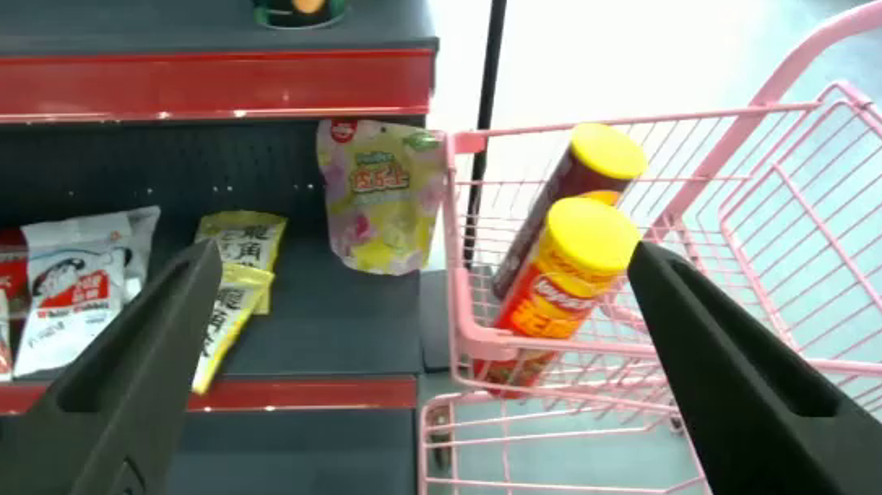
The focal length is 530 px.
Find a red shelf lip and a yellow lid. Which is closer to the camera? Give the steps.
Red shelf lip: at (374, 81), depth ≈ 34.5 cm
Yellow lid: at (605, 148), depth ≈ 45.8 cm
Comparison: 34.5 < 45.8
Closer to the camera: red shelf lip
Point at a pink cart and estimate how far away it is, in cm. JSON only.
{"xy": [562, 469], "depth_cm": 106.1}
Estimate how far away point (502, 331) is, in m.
0.43
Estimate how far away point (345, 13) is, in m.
0.36
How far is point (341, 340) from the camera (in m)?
0.69
